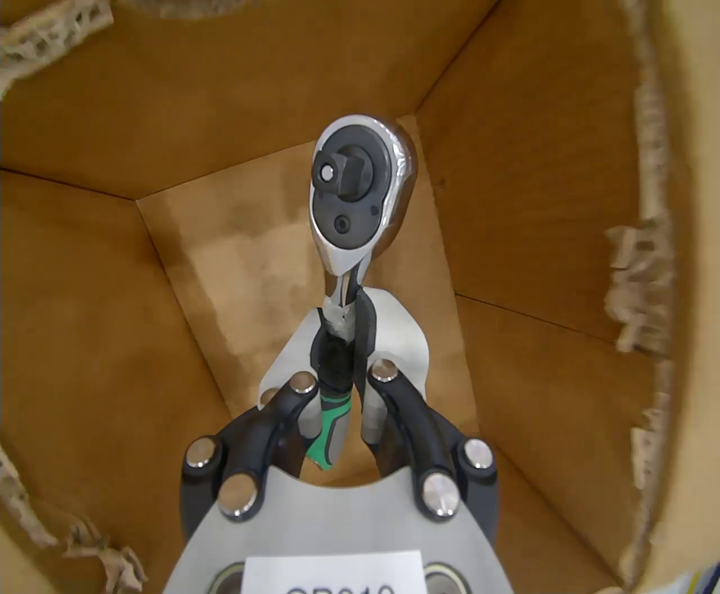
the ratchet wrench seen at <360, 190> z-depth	86 millimetres
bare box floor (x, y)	<236, 252>
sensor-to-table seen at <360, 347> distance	not found
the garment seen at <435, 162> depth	garment not visible
